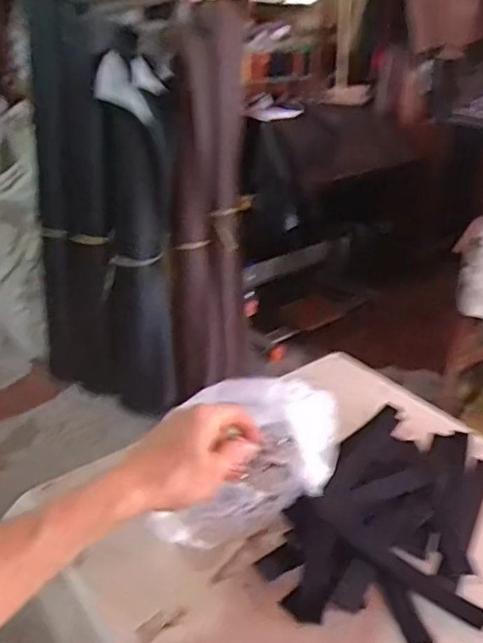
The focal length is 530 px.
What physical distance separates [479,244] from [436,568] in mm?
1149

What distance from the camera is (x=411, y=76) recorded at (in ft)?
7.829

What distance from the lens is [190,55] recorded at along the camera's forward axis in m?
1.480

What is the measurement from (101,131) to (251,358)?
0.950 metres

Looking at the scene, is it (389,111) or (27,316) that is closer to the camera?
(27,316)

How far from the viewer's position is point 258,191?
1.766 m

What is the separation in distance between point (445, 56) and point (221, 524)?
2.436 m

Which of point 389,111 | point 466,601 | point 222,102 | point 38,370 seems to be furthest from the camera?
point 389,111

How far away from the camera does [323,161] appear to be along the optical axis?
215.5cm

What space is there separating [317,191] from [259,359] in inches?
29.88

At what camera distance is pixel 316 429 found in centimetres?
53.3

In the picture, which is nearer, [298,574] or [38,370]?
[298,574]

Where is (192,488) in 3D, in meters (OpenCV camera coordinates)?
(-0.038, 0.131, 0.419)

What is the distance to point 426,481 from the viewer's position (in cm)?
60.1

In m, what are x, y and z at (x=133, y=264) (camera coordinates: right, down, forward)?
(-0.349, -0.184, 1.727)

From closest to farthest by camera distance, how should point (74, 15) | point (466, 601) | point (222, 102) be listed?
1. point (466, 601)
2. point (74, 15)
3. point (222, 102)

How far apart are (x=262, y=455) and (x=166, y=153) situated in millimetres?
1184

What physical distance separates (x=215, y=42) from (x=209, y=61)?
2.02 inches

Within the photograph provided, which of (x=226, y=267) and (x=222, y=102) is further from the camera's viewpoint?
(x=226, y=267)

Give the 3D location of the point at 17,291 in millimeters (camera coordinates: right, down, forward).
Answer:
(-896, -120, 2127)

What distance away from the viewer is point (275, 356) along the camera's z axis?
2174 millimetres

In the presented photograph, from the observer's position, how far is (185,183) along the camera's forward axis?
1670 mm

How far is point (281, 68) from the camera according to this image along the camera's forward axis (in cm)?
247.0
